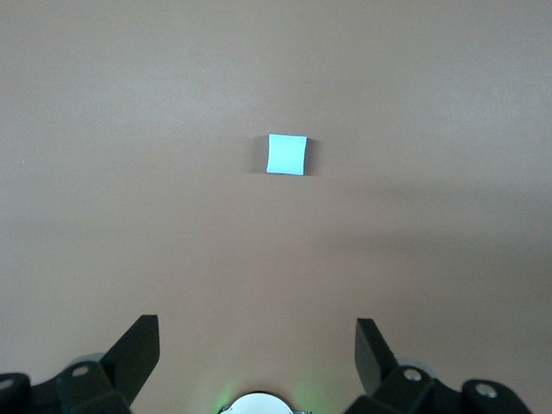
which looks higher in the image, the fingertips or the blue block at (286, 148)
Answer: The blue block at (286, 148) is higher in the image.
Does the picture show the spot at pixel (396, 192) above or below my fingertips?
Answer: The spot at pixel (396, 192) appears above the fingertips in the picture.
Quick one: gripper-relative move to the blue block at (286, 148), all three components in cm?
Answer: Travel 2.2 cm to the right, 12.8 cm up and 38.1 cm forward.
